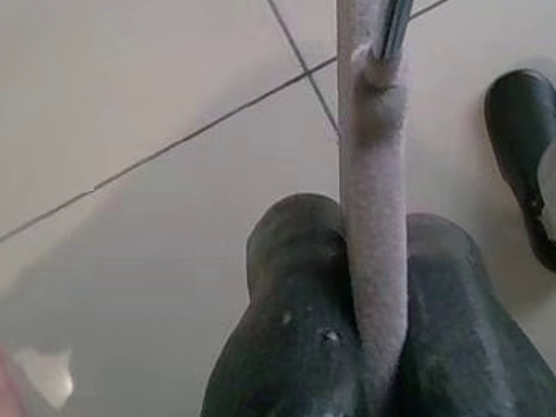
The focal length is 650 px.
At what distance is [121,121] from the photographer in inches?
28.57

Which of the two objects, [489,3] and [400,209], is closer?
[400,209]

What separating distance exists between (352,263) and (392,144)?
0.013 m

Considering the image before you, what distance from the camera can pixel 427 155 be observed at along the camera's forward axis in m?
0.642

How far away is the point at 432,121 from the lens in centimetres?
63.3

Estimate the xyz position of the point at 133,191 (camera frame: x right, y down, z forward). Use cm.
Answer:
(-16.4, -1.9, 73.5)

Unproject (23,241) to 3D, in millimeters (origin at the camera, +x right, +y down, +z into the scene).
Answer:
(-310, 40, 799)

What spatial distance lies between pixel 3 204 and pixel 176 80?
0.934ft

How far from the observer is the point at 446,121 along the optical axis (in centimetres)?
63.0

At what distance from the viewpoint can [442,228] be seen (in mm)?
75

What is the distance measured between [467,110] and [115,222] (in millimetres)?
410

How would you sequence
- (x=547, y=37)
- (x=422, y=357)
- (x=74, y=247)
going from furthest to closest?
(x=74, y=247), (x=547, y=37), (x=422, y=357)

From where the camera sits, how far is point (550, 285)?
25.07 inches

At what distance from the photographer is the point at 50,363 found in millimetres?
837

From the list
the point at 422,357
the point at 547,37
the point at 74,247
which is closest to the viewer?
the point at 422,357

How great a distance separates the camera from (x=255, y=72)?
0.666 metres

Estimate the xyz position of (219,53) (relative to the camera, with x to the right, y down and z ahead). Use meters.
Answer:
(-0.062, -0.163, 0.672)

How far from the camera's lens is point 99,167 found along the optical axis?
75.1 centimetres

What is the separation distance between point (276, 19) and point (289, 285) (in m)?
0.611

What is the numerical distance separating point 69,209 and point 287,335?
74.7cm

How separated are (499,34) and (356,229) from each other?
0.593 m

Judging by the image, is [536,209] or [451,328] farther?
[536,209]
